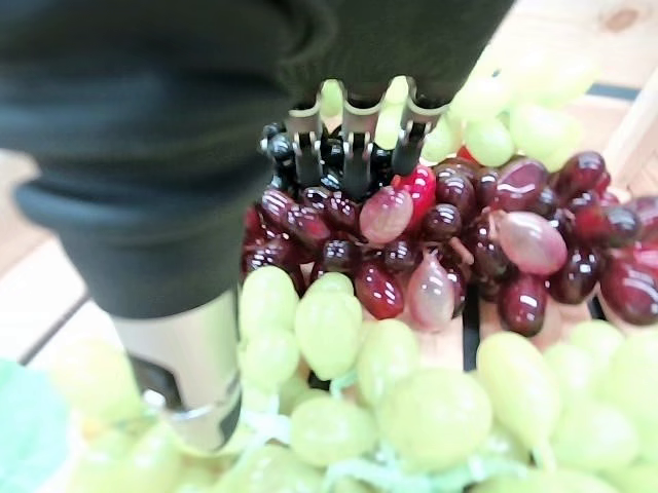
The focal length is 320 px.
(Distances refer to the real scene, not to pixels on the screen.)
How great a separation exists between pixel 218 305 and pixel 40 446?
16.2 centimetres

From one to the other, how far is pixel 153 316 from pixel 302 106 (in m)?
0.11

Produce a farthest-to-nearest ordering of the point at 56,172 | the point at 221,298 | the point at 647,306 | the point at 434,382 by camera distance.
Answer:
1. the point at 647,306
2. the point at 434,382
3. the point at 221,298
4. the point at 56,172

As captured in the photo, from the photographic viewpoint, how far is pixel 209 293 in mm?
63

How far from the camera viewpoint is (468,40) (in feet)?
0.23

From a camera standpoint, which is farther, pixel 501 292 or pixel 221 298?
pixel 501 292

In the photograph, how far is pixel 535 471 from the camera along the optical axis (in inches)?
4.22

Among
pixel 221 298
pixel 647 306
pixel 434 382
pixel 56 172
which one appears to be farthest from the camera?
pixel 647 306

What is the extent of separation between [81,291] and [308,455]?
194 millimetres

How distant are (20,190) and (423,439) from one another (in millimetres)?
114

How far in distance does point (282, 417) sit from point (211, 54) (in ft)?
0.37

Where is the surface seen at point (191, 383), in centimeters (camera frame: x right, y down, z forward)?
(-2.7, 2.7, 7.2)

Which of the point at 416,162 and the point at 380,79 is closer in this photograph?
the point at 380,79

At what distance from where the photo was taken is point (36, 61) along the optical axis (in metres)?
0.04

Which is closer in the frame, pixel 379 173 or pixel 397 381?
pixel 397 381

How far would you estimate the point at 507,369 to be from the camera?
120 millimetres

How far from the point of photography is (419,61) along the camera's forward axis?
0.242 feet

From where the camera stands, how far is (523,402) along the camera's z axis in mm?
113

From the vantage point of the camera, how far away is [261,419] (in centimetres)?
11.8

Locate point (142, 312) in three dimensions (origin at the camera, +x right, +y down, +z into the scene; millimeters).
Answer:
(-31, 9, 60)

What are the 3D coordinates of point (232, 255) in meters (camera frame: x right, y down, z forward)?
(-0.016, -0.001, 0.063)

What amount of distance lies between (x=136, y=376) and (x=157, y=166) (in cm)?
4.9

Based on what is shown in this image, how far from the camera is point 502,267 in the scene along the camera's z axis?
171 mm
